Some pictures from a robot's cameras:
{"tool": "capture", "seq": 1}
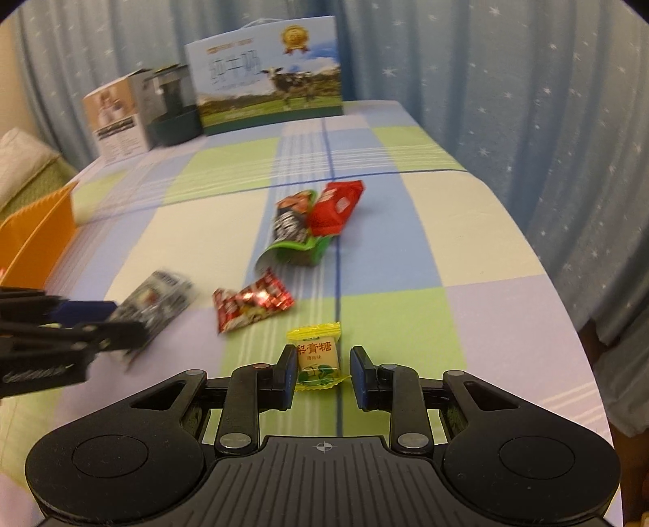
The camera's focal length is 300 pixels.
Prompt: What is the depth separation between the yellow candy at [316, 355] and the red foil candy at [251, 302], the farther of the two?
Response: 0.053 metres.

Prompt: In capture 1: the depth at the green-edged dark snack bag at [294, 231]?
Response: 0.217 metres.

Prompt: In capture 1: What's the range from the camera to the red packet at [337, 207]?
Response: 0.249 metres.

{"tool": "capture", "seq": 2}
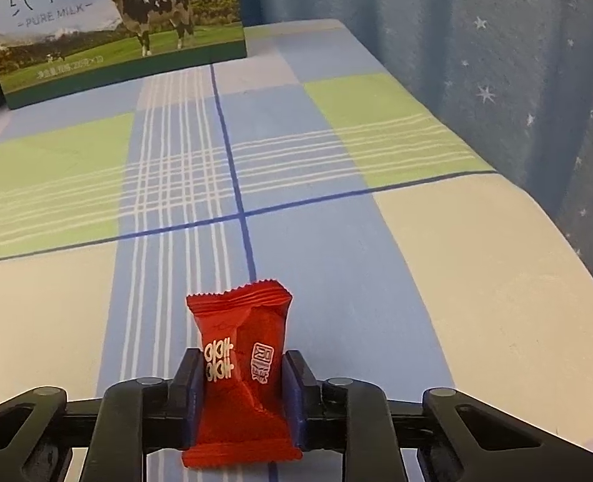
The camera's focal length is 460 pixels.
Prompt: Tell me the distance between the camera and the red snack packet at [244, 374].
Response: 0.128 metres.

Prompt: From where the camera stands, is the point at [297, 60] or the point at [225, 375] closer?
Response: The point at [225, 375].

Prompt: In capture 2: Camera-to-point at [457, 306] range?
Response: 0.207 metres.

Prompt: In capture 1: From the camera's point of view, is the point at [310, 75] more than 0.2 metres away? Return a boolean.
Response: True

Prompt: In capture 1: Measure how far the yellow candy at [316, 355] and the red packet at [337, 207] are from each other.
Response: 0.141 metres.

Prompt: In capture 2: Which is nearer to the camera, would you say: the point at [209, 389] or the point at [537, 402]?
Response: The point at [209, 389].

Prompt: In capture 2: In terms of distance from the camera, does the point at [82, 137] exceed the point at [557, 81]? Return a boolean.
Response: False

